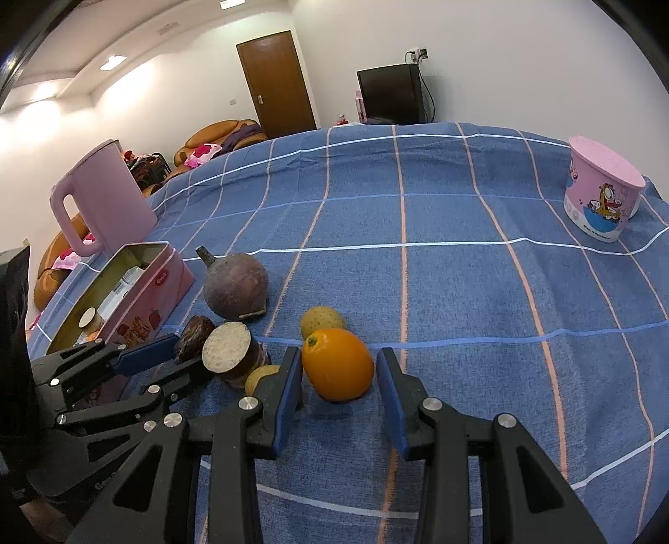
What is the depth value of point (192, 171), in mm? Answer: 387 millimeters
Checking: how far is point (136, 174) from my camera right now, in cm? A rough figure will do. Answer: 263 centimeters
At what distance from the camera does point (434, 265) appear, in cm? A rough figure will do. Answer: 18 centimeters
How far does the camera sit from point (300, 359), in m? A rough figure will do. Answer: 0.11 meters
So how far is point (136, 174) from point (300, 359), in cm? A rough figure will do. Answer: 421 centimeters
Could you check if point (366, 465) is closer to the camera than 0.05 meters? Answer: no
